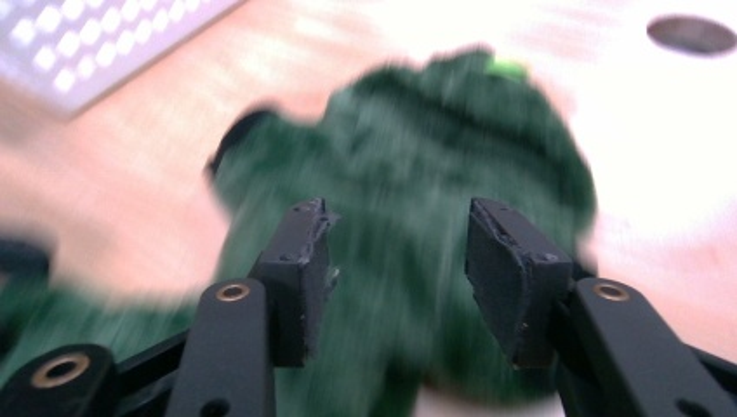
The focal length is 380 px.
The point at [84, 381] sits 2.0 inches from the camera.
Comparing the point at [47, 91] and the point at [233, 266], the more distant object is the point at [47, 91].
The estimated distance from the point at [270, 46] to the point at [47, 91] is 5.5 inches.
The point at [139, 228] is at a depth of 7.4 inches.
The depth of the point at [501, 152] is 7.6 inches.
